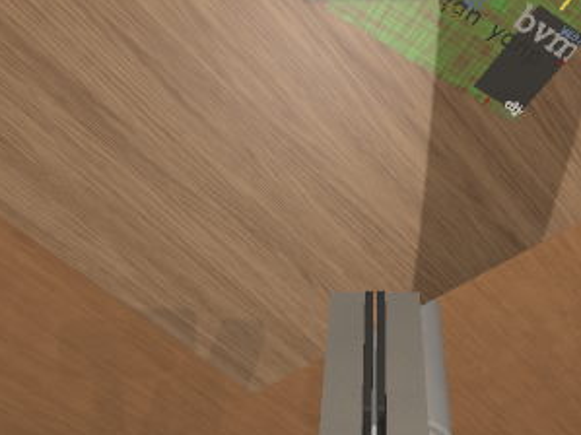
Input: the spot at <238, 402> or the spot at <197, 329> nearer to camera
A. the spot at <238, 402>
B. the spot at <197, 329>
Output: B.
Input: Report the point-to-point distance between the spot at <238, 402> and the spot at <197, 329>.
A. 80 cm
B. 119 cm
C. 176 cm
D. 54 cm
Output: B.
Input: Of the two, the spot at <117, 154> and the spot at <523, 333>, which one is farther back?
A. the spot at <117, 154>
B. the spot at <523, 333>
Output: B.
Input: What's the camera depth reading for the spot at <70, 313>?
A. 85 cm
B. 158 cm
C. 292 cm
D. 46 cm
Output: B.
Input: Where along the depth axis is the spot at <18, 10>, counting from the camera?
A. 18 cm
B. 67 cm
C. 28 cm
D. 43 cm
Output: D.
